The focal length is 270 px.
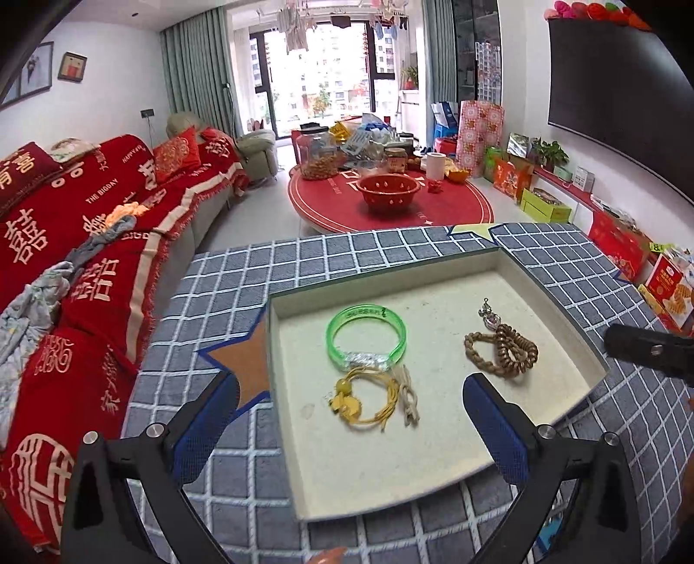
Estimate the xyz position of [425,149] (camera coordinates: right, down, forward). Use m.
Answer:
(0.945, -1.854, 2.919)

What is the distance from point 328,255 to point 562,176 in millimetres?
2219

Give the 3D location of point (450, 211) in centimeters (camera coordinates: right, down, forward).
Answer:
(28.9, -24.6, 70.7)

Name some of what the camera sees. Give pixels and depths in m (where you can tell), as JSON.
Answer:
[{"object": "yellow cord charm", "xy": [360, 404]}, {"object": "grey checked cloth", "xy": [226, 304], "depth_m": 0.310}, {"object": "red sofa cover", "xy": [120, 263], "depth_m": 0.660}, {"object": "clear green bangle", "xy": [367, 343]}, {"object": "coiled brown bead string", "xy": [505, 352]}, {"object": "shallow cream tray", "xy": [391, 473], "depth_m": 0.161}]

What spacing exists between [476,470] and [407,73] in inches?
188.72

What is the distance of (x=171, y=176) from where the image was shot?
56.92 inches

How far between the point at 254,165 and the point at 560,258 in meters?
2.312

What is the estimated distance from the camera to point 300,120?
3683mm

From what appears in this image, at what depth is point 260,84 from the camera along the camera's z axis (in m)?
3.115

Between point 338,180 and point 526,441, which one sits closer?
point 526,441

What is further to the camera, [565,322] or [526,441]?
[565,322]

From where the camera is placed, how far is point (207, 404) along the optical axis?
0.256 feet

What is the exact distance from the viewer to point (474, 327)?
252 millimetres

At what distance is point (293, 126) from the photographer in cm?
372.4

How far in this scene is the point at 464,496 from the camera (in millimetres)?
140

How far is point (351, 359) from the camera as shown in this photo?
0.223 meters

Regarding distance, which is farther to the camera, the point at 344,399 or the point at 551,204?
the point at 551,204

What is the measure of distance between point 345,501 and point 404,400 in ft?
0.303
